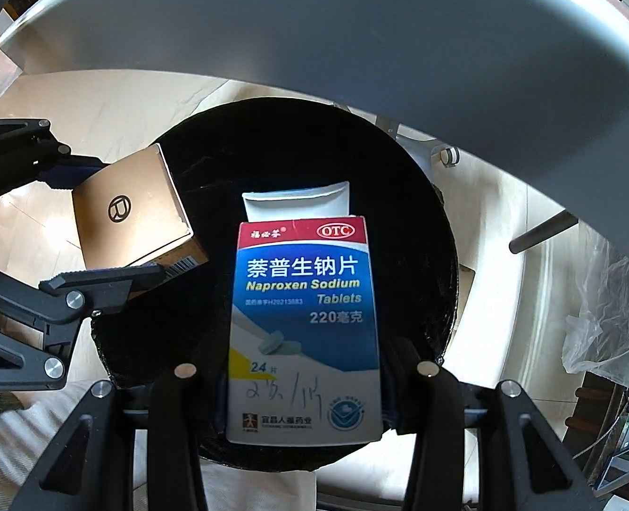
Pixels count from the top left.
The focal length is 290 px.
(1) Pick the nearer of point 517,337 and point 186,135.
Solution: point 186,135
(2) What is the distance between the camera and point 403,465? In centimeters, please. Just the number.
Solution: 69.0
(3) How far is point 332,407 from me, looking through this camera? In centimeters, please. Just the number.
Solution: 7.6
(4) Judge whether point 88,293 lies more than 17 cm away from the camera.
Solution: no
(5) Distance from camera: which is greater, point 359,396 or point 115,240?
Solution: point 115,240
